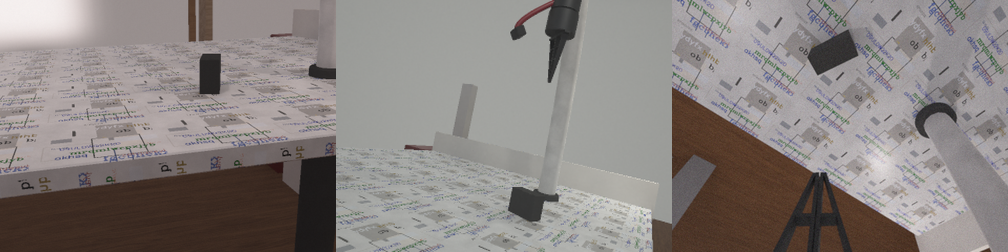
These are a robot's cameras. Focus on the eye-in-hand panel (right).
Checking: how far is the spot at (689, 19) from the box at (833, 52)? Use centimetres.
Best guess: 27.1 centimetres.
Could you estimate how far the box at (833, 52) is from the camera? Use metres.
0.357 metres from the camera.
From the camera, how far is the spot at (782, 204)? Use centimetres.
Approximately 175.1 centimetres.
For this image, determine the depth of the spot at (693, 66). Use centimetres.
Looks like 43.1 centimetres.
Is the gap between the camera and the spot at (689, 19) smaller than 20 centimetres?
No
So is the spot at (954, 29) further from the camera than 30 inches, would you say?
No
